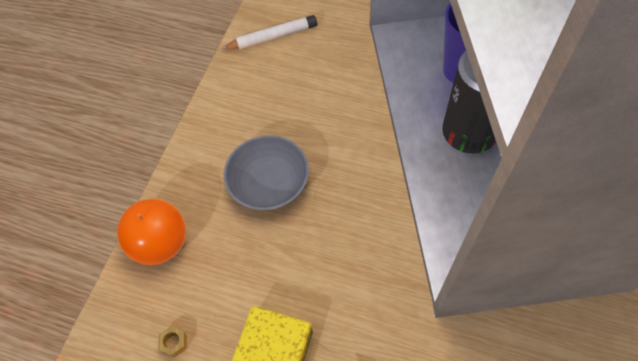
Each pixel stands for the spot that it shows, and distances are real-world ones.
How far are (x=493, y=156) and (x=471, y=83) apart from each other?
0.426ft

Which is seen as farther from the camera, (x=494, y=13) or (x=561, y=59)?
(x=494, y=13)

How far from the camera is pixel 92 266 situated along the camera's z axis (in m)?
1.37

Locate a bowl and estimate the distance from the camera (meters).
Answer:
(265, 172), 0.663 meters

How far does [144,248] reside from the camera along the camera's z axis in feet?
1.87

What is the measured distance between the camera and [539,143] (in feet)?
0.92

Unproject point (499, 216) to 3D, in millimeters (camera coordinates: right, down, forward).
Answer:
(116, 23, 357)

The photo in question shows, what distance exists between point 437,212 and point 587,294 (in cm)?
17.2

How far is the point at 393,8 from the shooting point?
2.404ft

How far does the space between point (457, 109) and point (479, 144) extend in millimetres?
57

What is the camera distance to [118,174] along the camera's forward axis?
149.1cm

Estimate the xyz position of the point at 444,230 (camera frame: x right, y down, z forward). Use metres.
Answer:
(0.137, 0.055, 0.607)

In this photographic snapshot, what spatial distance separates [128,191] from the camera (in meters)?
1.47

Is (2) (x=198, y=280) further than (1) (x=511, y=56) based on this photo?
Yes

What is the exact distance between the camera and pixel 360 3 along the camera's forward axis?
79.3 cm

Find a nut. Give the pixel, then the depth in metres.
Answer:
(165, 337), 0.571 metres

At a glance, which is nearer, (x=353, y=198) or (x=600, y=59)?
(x=600, y=59)

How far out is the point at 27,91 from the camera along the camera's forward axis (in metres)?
1.64

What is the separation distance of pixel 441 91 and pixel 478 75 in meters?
0.36

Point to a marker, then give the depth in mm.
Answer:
[272, 33], 756 mm
